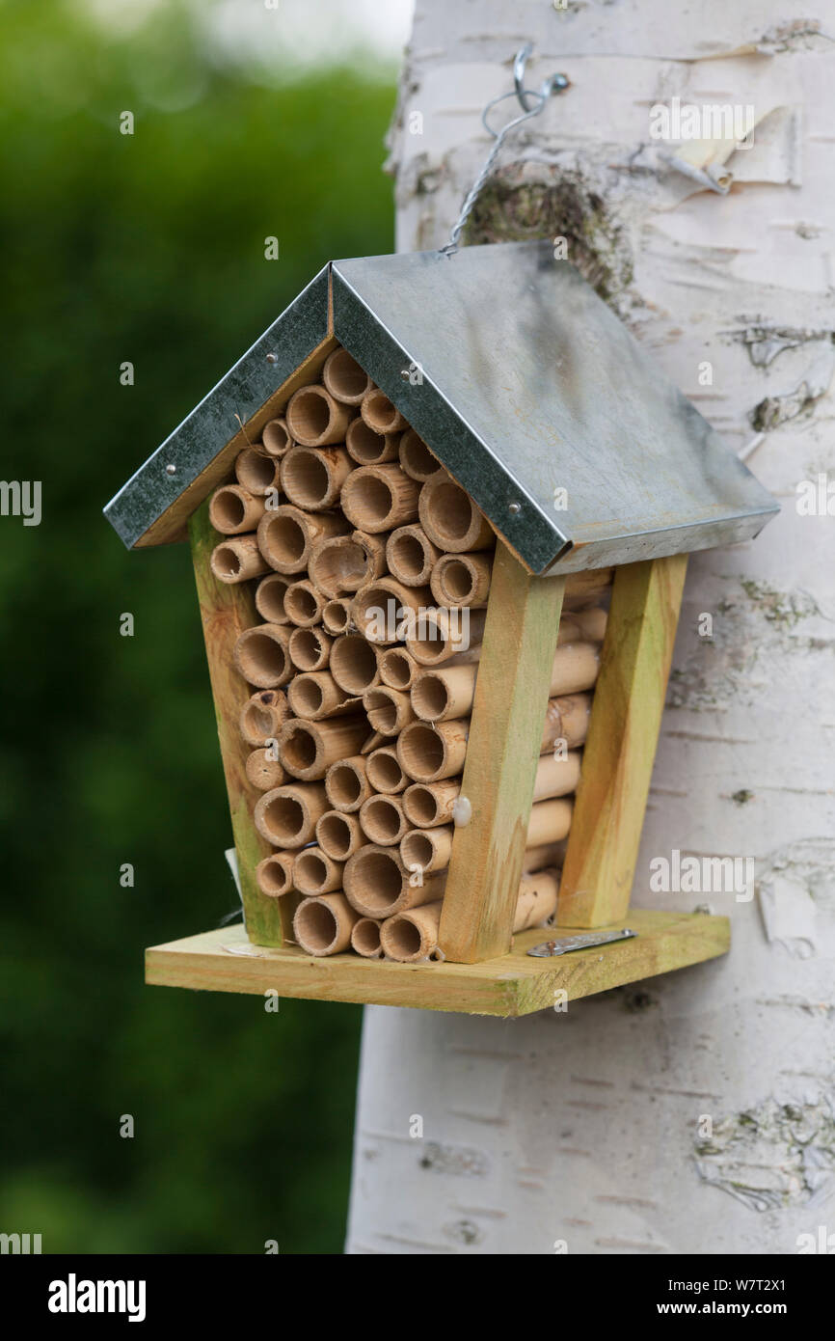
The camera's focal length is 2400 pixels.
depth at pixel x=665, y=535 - 63 cm.
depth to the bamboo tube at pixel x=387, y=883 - 64 cm.
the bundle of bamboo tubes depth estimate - 64 cm.
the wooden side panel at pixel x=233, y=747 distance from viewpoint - 66 cm.
